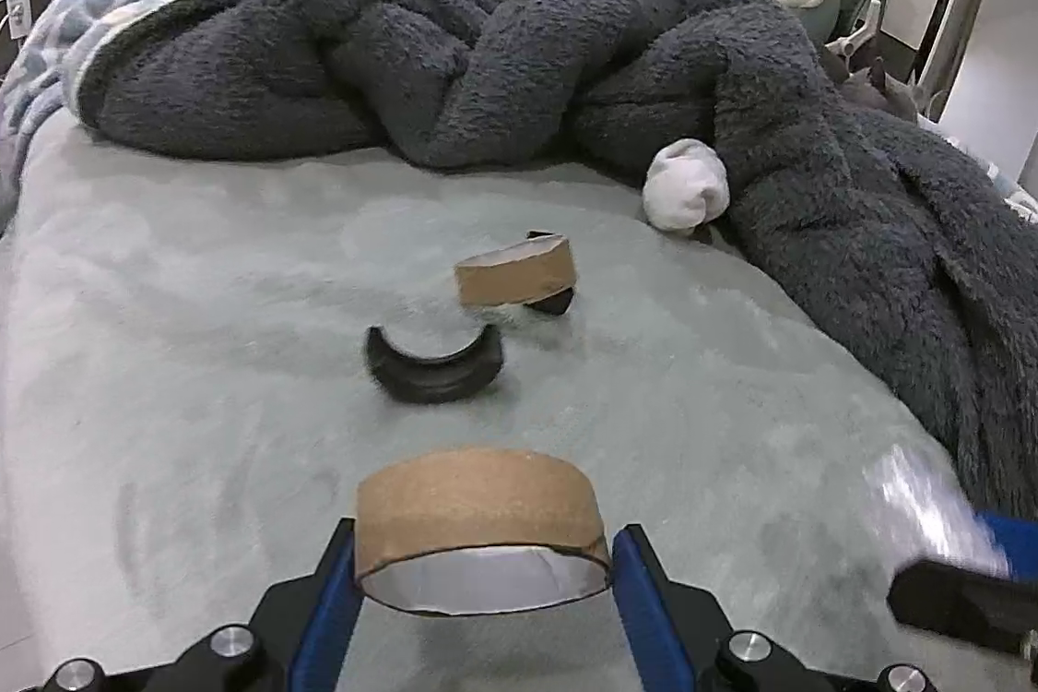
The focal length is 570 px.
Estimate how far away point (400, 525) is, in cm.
10.1
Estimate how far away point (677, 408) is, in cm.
23.3
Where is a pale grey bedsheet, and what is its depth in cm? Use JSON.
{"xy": [170, 333], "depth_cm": 22.5}
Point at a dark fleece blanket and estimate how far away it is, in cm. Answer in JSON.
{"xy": [909, 220], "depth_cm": 27.4}
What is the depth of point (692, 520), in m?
0.20
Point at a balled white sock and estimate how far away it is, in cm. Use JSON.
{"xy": [684, 184], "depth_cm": 30.1}
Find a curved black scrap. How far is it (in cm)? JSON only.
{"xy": [435, 366], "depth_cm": 21.8}
